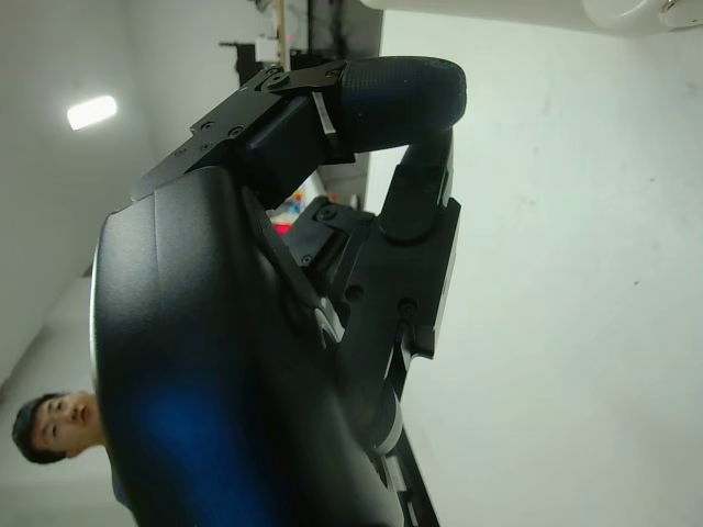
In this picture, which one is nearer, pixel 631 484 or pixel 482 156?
pixel 631 484

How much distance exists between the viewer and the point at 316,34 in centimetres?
319.3

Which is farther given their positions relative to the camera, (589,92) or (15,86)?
(15,86)

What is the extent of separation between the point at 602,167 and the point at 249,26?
387.0 centimetres

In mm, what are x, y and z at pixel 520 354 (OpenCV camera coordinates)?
(165, 92, 303)

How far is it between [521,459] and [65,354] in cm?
326.6

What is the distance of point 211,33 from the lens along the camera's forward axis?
128.62 inches

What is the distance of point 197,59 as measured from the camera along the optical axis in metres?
3.350

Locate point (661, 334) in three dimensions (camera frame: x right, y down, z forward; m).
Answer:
(0.187, 0.047, 0.187)

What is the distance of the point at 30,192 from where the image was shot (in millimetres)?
2480

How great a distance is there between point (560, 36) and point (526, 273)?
0.185 metres

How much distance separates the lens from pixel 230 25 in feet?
10.590

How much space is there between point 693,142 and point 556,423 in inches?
8.83

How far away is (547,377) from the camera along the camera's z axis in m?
0.274

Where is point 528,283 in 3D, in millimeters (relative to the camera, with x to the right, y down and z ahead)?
(164, 26, 287)

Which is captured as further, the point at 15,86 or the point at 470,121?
the point at 15,86

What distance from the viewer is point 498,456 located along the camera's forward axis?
1.140ft

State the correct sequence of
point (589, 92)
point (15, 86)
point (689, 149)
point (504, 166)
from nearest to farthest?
1. point (689, 149)
2. point (589, 92)
3. point (504, 166)
4. point (15, 86)

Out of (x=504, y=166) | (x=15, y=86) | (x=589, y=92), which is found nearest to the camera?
(x=589, y=92)

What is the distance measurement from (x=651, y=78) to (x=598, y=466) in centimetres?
26.2

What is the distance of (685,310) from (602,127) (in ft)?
0.400

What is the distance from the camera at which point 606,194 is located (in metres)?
0.214

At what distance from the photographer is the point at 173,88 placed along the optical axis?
3.454 m
